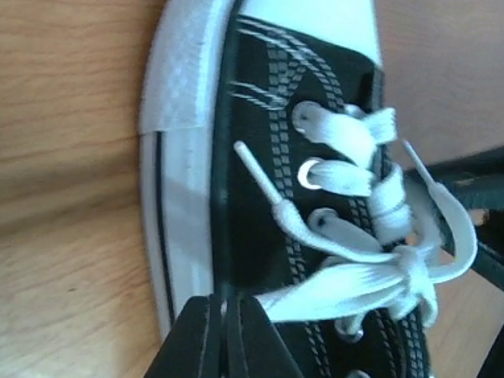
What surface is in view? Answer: A light brown wooden surface
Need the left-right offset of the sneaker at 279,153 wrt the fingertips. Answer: 0.6 in to the right
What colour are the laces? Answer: The laces are white.
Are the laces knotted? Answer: Yes, the laces are knotted.
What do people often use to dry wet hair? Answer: A towel or hair dryer
